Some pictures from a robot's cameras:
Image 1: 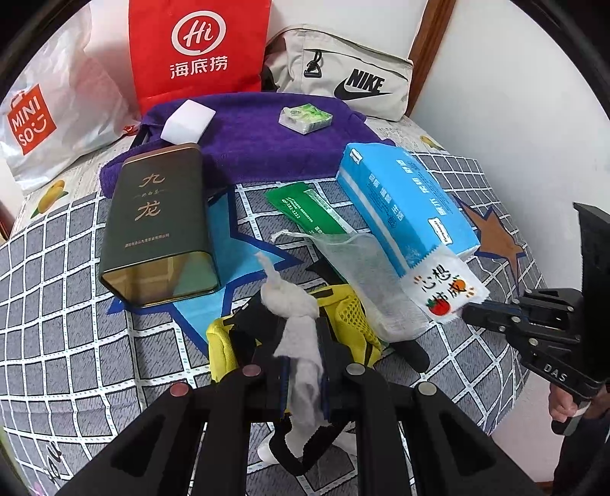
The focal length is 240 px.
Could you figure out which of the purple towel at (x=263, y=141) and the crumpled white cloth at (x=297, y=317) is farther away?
The purple towel, it's more distant.
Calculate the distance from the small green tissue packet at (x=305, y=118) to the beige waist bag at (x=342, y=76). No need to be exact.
Around 17 cm.
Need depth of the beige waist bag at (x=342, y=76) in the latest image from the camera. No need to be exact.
Maybe 33 cm.
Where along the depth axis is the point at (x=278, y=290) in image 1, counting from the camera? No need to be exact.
I'd estimate 12 cm.
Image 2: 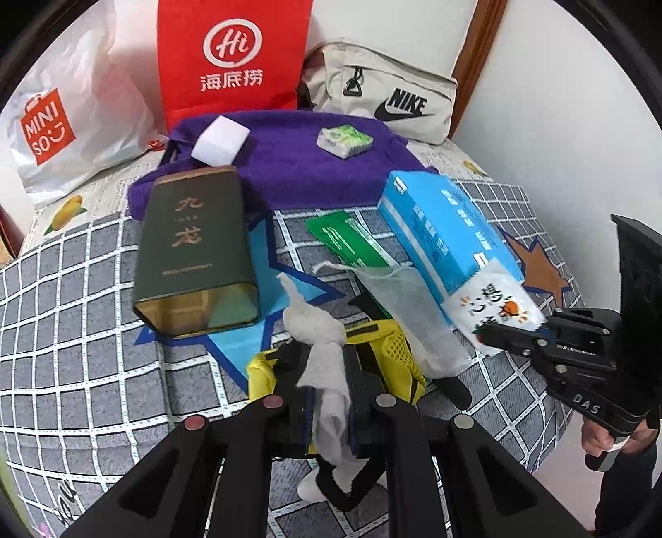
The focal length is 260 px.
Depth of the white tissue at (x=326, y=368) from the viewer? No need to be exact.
10 cm, roughly.
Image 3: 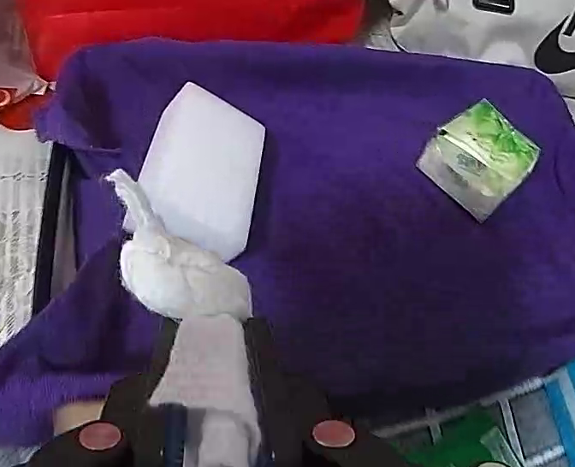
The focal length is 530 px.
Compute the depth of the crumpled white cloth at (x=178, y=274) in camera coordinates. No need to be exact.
The depth is 12 cm.
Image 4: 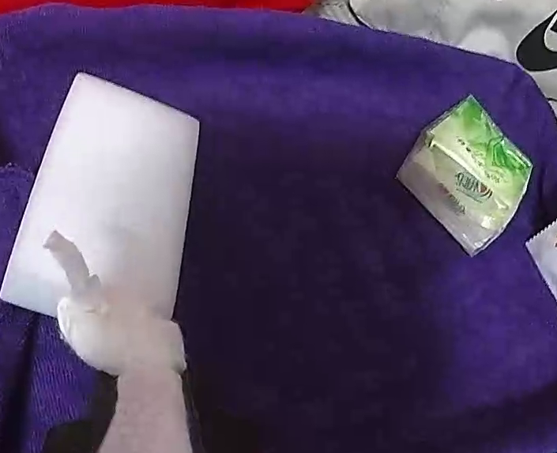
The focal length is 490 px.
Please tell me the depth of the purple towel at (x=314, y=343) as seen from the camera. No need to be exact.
That's 18 cm.
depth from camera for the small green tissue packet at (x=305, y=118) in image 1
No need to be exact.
Depth: 29 cm.
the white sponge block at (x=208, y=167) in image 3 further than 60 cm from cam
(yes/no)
No.
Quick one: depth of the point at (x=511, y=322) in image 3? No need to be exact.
Its depth is about 26 cm.
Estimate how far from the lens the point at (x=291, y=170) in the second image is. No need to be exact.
28 cm.
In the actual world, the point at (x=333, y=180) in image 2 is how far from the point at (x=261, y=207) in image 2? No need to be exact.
Around 8 cm.
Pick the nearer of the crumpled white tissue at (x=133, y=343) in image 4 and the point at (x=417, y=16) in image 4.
Should be the crumpled white tissue at (x=133, y=343) in image 4.
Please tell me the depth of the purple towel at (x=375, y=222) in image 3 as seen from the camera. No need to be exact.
Close to 29 cm.
